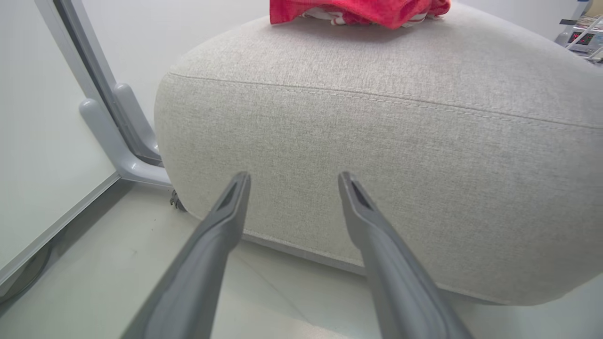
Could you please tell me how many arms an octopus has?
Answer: An octopus has eight arms.
Is the spot at (146, 82) farther from the camera than the spot at (342, 42)?
Answer: yep
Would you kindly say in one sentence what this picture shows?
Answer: It shows a gripper in front of a rounded, light grey upholstered piece of furniture with red cloth on top.
Could you work out the distance between the spot at (552, 49) and the grey metal frame leg at (118, 141)? (Unit: inches) Tell me briefly.
Answer: Best guess: 28.9 inches.
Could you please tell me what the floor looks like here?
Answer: Smooth and pale
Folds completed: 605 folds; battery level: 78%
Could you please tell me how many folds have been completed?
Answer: 605 folds
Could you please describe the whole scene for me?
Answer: A large, rounded piece of upholstered furniture in light grey fabric fills most of the view, with some red cloth lying on top. A grey metal frame stands beside a white panel on the left, and the floor is pale and smooth. Two dark gripper fingers reach in from the bottom of the picture.
